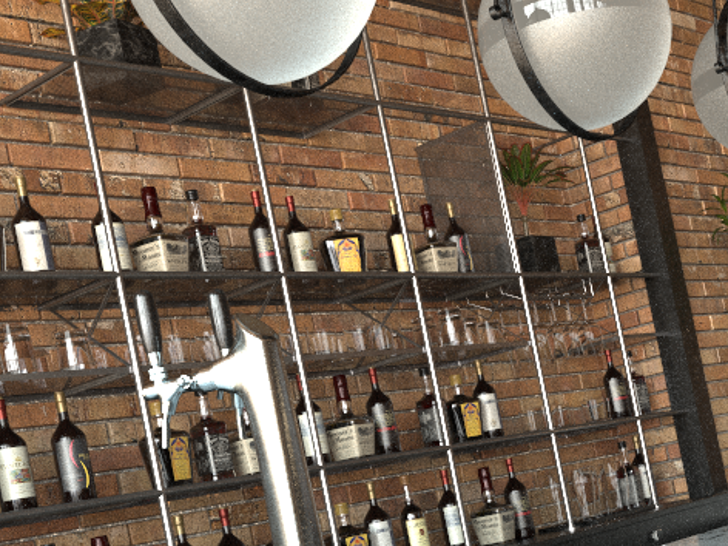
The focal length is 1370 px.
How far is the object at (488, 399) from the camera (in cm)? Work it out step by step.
Opposite edges: (477, 361), (498, 437)
Actual size ~ 28.1 cm
Apparent size = sqrt((498 - 477)**2 + (437 - 361)**2) = 79 px
Depth = focal length * actual size / apparent size = 1370 * 28.1 / 79 = 487.3 cm
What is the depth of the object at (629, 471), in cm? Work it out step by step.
Opposite edges: (619, 441), (639, 506)
Actual size ~ 27.4 cm
Apparent size = sqrt((639 - 619)**2 + (506 - 441)**2) = 68 px
Depth = focal length * actual size / apparent size = 1370 * 27.4 / 68 = 552.0 cm
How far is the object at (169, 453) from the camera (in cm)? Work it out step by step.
Opposite edges: (152, 410), (171, 488)
Actual size ~ 21.9 cm
Apparent size = sqrt((171 - 152)**2 + (488 - 410)**2) = 80 px
Depth = focal length * actual size / apparent size = 1370 * 21.9 / 80 = 375.0 cm
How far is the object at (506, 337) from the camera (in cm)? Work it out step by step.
Opposite edges: (503, 303), (503, 362)
Actual size ~ 22.3 cm
Apparent size = 362 - 303 = 59 px
Depth = focal length * actual size / apparent size = 1370 * 22.3 / 59 = 517.8 cm
